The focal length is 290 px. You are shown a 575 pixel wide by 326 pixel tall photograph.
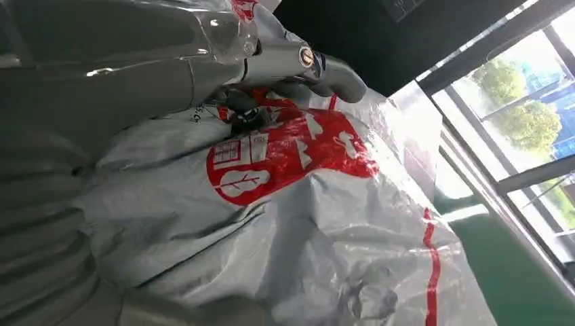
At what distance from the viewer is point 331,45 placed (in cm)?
26.6

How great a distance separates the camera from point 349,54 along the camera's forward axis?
0.262 meters
